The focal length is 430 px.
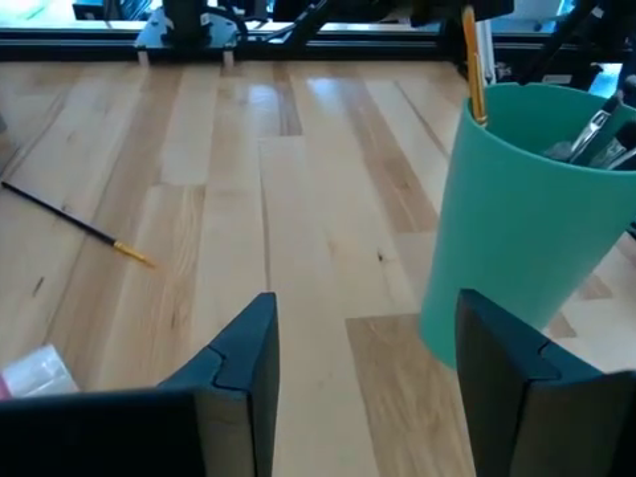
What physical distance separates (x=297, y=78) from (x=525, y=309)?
1.394 ft

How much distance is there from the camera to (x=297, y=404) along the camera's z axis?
20.7cm

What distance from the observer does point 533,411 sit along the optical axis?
6.0 cm

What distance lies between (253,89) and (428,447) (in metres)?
0.420

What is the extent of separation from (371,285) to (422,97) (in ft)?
1.027

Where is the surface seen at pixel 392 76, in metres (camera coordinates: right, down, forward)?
(0.095, -0.207, 0.547)

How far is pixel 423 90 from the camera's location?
1.685 feet

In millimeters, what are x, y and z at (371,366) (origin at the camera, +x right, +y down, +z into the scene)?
(28, 67, 225)

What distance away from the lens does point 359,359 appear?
0.746 ft

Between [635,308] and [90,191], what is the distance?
15.30 inches

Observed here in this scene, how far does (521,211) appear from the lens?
0.152 m

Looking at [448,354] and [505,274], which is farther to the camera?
[448,354]

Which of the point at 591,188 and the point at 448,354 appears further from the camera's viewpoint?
the point at 448,354

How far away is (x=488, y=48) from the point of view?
53.2cm

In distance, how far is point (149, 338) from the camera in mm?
232

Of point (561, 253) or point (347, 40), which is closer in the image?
point (561, 253)

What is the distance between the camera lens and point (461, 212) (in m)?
0.175

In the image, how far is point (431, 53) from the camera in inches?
23.47

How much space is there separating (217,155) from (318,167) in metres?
0.090

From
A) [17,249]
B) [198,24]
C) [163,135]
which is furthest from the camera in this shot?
[198,24]

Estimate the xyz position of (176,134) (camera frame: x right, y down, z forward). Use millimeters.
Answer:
(-134, -98, 406)

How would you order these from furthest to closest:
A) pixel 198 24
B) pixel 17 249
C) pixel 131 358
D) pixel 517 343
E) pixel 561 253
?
pixel 198 24 > pixel 17 249 > pixel 131 358 > pixel 561 253 > pixel 517 343

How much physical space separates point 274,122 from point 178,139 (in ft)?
0.316
